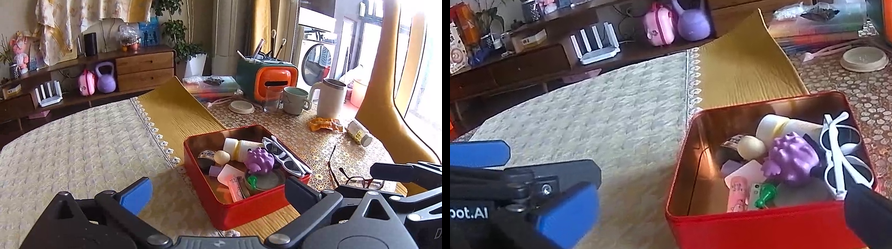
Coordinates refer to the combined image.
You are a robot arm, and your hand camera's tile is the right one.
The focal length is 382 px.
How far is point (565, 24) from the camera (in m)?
2.030
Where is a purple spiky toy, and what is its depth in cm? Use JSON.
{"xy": [793, 153], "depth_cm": 33.2}
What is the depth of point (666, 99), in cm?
65.6
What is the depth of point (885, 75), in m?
0.564
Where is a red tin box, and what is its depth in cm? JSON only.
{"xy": [762, 240], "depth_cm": 30.0}
